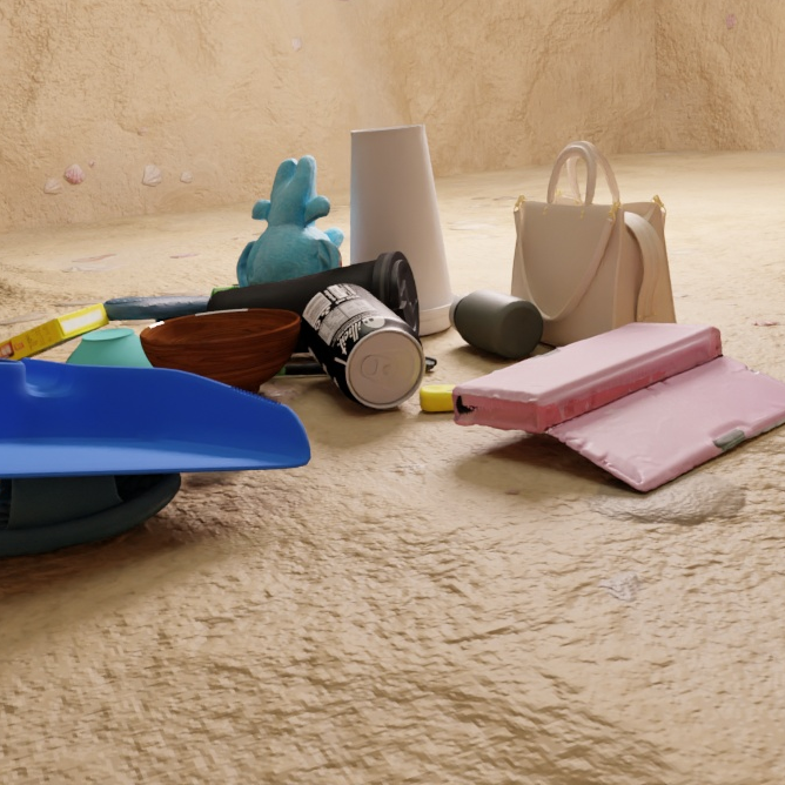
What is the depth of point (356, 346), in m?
0.920
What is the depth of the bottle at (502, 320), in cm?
107.4
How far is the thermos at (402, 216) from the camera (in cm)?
119.6
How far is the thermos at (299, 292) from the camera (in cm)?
111.3
